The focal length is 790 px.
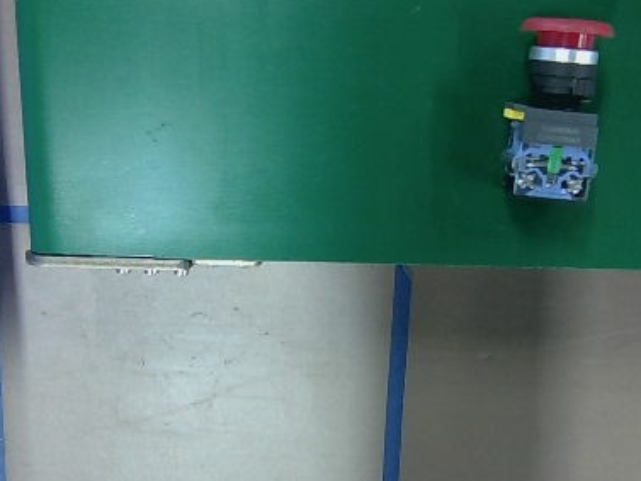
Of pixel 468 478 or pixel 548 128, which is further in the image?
pixel 468 478

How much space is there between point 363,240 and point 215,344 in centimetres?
13.3

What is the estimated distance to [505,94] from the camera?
36.5 centimetres

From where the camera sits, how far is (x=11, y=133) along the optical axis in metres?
0.447

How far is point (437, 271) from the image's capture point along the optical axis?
450mm

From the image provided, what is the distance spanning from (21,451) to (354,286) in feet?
0.740

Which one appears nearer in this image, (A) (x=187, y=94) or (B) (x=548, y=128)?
(B) (x=548, y=128)

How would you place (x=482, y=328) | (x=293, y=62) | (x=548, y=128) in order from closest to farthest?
(x=548, y=128), (x=293, y=62), (x=482, y=328)

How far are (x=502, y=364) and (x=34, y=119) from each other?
28.4 centimetres

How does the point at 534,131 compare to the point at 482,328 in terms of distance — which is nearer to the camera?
the point at 534,131

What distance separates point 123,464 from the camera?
1.567ft

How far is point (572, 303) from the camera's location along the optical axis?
450 mm

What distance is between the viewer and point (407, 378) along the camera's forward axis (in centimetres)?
46.1

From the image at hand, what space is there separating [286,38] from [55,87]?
0.109m

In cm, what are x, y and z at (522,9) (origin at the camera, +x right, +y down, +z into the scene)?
(9.2, -10.5, 35.9)

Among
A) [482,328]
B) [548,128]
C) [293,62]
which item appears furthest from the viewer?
[482,328]

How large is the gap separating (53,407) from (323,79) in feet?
0.850

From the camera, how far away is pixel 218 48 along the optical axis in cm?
36.8

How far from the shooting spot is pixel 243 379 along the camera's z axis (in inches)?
18.33

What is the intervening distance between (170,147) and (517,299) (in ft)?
0.700

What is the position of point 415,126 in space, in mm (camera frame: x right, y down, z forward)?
(45, -53, 369)

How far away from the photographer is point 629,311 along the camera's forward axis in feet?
1.472

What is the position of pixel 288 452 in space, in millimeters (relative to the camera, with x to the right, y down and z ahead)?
(-19, 128, 472)
